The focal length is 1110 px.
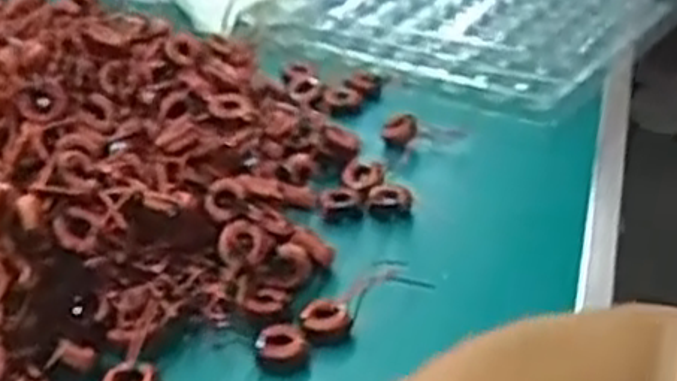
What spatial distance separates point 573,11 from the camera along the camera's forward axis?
0.961 meters

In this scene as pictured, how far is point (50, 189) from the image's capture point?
0.572 meters

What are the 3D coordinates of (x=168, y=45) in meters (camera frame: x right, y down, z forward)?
(-0.110, -0.094, 0.728)

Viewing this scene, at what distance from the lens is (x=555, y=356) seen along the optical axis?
391 mm

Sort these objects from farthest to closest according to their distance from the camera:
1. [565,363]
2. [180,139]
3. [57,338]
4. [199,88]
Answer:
[199,88]
[180,139]
[57,338]
[565,363]

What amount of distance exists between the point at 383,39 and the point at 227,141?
10.68 inches

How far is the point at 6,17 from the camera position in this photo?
69.9cm

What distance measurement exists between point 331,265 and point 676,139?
1.836 metres

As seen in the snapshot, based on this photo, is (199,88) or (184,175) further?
(199,88)

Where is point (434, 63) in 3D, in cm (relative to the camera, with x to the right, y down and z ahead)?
(7.4, -9.9, 85.4)

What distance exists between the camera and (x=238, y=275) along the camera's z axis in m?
0.589

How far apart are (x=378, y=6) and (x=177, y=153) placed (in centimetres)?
39.7

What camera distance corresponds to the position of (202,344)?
1.838ft

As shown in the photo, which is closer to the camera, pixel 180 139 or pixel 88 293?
pixel 88 293

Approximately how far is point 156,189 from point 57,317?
0.286 feet

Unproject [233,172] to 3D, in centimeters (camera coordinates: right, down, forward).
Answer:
(-6.2, -1.1, 66.1)

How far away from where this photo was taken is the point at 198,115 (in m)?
0.697

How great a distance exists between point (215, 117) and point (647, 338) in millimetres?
354

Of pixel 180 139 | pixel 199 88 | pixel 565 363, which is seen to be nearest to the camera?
pixel 565 363

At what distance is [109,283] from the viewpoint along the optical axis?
0.581 meters

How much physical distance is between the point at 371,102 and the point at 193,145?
0.246m

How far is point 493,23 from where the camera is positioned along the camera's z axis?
898 mm

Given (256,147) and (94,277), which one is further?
(256,147)
